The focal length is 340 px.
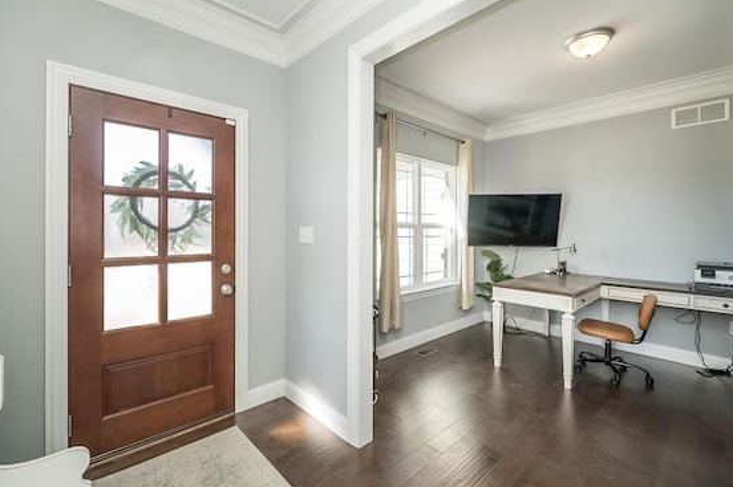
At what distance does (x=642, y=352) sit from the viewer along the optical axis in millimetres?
3895

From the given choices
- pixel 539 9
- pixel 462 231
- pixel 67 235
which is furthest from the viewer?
pixel 462 231

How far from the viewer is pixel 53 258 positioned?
70.2 inches

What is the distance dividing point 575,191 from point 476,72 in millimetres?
2155

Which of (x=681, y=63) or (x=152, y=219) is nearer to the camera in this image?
(x=152, y=219)

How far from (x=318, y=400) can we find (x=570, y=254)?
3.63 meters

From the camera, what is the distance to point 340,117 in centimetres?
221

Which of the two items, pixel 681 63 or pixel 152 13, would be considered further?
pixel 681 63

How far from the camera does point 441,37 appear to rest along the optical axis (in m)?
2.58

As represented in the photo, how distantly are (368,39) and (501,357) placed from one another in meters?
3.25

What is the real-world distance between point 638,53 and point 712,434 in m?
2.94

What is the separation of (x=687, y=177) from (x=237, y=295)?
4541 millimetres

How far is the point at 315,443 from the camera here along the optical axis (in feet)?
7.17

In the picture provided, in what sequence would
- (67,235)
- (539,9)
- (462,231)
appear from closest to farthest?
(67,235), (539,9), (462,231)

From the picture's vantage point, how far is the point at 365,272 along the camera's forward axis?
216cm

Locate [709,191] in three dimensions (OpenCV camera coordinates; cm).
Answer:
(341, -52, 346)

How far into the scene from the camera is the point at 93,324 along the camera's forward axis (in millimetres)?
1928

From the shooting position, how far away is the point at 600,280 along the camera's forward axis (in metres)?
3.77

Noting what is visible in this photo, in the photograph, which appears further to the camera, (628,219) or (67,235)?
(628,219)

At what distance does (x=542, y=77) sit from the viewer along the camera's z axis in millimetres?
3328

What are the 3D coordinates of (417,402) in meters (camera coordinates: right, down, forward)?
(0.40, 1.27, 2.75)

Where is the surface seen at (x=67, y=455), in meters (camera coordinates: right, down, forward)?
(-1.07, 0.75, 1.18)

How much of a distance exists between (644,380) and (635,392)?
37 cm
